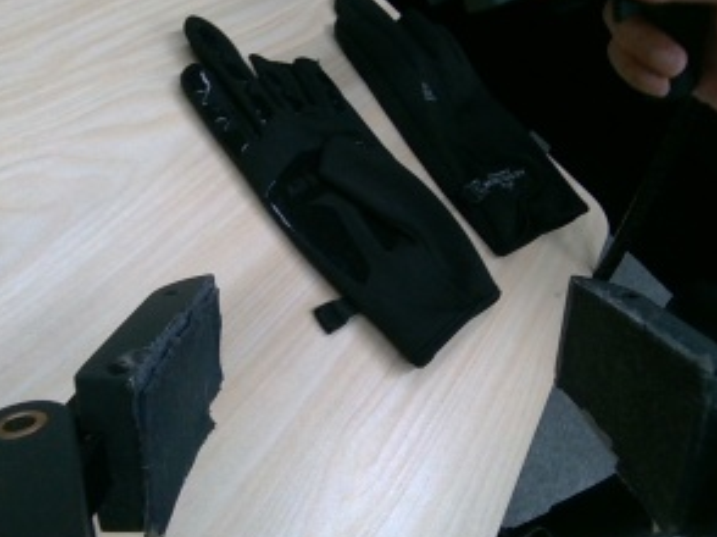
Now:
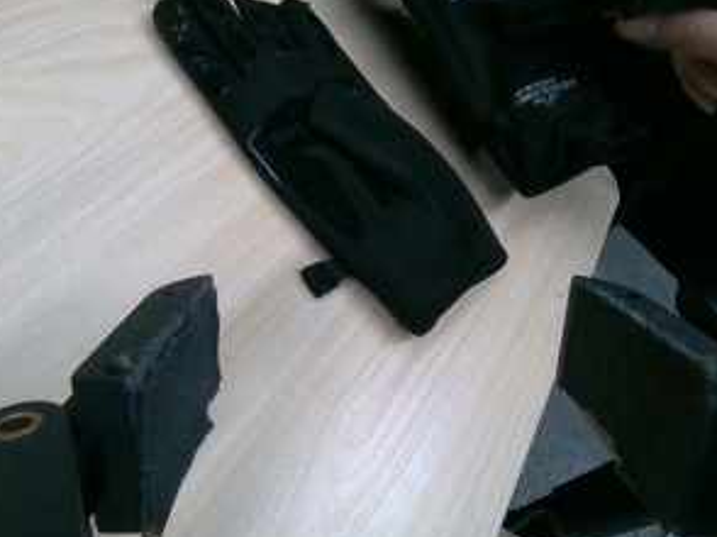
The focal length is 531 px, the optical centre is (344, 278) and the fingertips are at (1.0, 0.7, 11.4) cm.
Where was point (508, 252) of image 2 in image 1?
[501, 289]
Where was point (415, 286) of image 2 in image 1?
[416, 322]
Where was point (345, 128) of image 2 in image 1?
[351, 177]
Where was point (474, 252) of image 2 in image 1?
[469, 290]
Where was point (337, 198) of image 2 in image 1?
[345, 243]
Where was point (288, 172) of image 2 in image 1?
[301, 220]
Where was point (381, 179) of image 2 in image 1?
[385, 224]
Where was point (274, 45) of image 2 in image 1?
[288, 103]
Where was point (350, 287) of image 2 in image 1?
[357, 324]
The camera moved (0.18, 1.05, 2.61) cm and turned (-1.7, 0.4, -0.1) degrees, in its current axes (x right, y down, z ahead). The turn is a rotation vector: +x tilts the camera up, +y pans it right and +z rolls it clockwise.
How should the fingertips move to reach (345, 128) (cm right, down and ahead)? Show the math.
In image 1: (351, 177)
Lens distortion: small
Without the rotation = (351, 177) rotated by (1.7, -0.4, 0.1) degrees = (348, 161)
Shift in y = 161 - 128 = 33 px
Pixels from centre = 161 - 278 = -117 px
Depth = (focal length * move down - pixels from centre * move ahead) / shift = (531 * 1.05 - (-117) * 2.61) / 33 = (557.55 - (-305.37)) / 33 = 862.92 / 33 = 26.1 cm
Right of the camera = (x - centre x) * depth / focal length = (345 - 344) * 26.1 / 531 = 0.0 cm
Down from the camera = (y - centre y) * depth / focal length = (128 - 278) * 26.1 / 531 = -7.4 cm
Offset = (right, down, depth) - fingertips = (0.0, -7.4, 26.1) - (1.0, 0.7, 11.4) = (-1.0, -8.1, 14.7) cm
Is that point where the fingertips would close? no
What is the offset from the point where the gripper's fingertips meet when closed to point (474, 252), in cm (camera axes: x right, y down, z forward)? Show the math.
In image 1: (469, 290)
Lens distortion: small
Without the rotation = (469, 290) rotated by (1.7, -0.4, 0.1) degrees = (465, 274)
Shift in y = 274 - 252 = 22 px
Pixels from centre = 274 - 278 = -4 px
Depth = (focal length * move down - pixels from centre * move ahead) / shift = (531 * 1.05 - (-4) * 2.61) / 22 = (557.55 - (-10.44)) / 22 = 567.99 / 22 = 25.8 cm
Right of the camera = (x - centre x) * depth / focal length = (474 - 344) * 25.8 / 531 = 6.3 cm
Down from the camera = (y - centre y) * depth / focal length = (252 - 278) * 25.8 / 531 = -1.3 cm
Offset = (right, down, depth) - fingertips = (6.3, -1.3, 25.8) - (1.0, 0.7, 11.4) = (5.3, -2.0, 14.4) cm
Is that point where the fingertips would close? no
